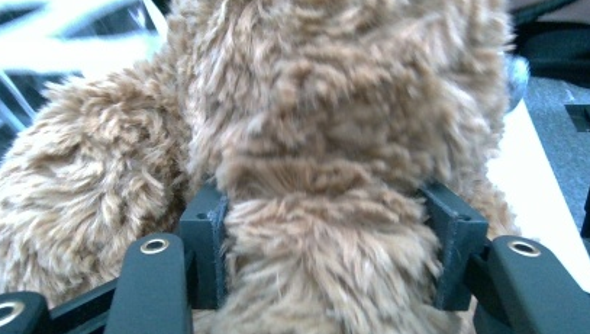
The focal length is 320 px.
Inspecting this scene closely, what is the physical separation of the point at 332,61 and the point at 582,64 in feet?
1.212

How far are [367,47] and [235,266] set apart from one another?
2.53 inches

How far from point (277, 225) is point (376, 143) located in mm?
33

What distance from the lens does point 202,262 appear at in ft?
0.244

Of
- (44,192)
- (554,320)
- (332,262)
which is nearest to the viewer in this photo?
(554,320)

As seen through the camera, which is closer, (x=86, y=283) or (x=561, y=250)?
(x=86, y=283)

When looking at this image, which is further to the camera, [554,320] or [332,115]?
[332,115]

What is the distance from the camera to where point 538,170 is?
0.902ft

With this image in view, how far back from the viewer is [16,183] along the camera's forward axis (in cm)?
9.8

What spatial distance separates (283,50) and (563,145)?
1.397 meters

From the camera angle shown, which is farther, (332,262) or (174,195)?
(174,195)

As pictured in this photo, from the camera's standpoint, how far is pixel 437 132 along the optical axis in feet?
0.275

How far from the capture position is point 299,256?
0.075m

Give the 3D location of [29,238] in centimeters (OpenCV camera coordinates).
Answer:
(-7.9, 2.1, 9.2)

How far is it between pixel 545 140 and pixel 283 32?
140.1cm

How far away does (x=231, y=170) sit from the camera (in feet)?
0.275

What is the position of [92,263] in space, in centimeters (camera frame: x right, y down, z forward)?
(-6.1, 2.9, 9.4)

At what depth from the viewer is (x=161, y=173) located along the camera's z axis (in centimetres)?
10.6

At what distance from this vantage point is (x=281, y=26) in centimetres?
8.1

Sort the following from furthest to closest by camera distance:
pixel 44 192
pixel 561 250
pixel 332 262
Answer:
pixel 561 250, pixel 44 192, pixel 332 262

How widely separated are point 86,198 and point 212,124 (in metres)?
0.049

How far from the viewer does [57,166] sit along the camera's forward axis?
0.330 feet

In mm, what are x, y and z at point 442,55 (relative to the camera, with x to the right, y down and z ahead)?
(39, -29, 83)
